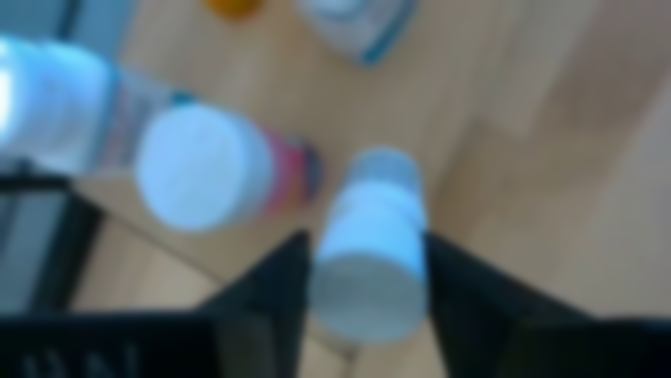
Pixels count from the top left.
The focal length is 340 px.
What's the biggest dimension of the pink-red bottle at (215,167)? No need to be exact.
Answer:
6 cm
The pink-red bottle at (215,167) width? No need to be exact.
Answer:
4 cm
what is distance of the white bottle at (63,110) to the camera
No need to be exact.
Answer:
12 cm
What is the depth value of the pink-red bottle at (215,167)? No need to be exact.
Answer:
10 cm
